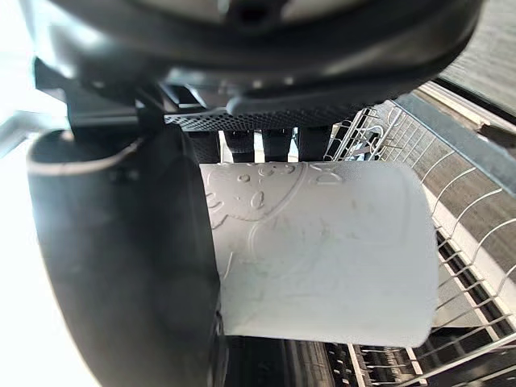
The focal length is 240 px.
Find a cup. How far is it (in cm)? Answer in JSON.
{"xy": [322, 251], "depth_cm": 7.2}
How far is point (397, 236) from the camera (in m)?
0.071
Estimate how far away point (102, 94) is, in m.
0.046
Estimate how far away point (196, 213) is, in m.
0.059
